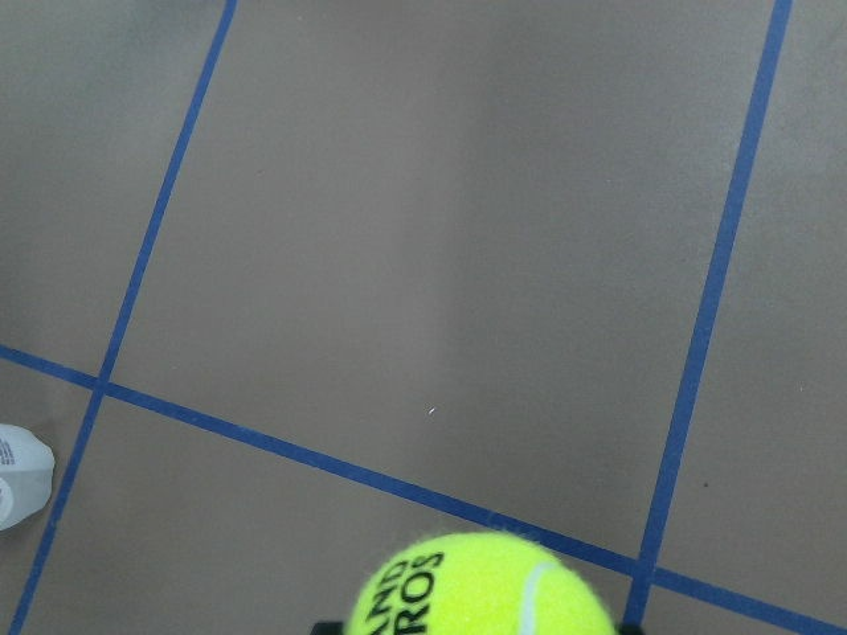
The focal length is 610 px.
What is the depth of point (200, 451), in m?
0.428
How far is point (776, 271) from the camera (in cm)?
36.0
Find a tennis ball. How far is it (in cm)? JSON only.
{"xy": [490, 582], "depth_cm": 12.5}
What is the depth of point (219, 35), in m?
0.491
